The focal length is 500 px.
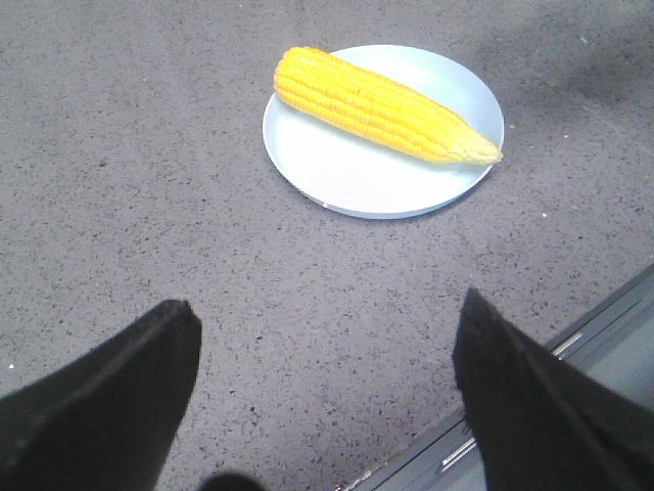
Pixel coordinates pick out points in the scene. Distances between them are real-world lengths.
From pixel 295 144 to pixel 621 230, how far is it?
23.9 cm

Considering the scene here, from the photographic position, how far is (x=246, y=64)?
0.47 metres

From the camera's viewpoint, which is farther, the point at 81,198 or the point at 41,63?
the point at 41,63

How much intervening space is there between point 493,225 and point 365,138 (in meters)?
0.12

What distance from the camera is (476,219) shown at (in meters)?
0.35

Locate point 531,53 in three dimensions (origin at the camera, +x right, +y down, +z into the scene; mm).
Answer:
(184, -152, 454)

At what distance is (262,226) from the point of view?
35.6 cm

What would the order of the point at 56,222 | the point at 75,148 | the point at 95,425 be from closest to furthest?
the point at 95,425 < the point at 56,222 < the point at 75,148

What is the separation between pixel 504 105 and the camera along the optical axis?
417mm

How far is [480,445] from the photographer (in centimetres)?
10.1

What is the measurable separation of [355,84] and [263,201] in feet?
0.35

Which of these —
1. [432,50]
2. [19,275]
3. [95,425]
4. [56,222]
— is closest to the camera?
[95,425]

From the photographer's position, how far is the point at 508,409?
0.09 meters

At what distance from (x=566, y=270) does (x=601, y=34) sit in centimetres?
26.7

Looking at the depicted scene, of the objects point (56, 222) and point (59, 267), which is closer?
point (59, 267)

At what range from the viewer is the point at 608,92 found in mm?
419

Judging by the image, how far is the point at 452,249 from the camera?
1.106ft

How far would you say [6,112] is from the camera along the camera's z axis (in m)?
0.44

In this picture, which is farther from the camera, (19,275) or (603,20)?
(603,20)

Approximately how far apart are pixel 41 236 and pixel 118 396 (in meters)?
0.33

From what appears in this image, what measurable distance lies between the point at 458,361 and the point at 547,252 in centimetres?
24.9

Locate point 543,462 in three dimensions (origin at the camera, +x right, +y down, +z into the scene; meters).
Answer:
(0.034, 0.037, 0.079)

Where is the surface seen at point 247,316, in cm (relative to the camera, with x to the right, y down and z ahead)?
(-5.0, 5.9, 31.6)
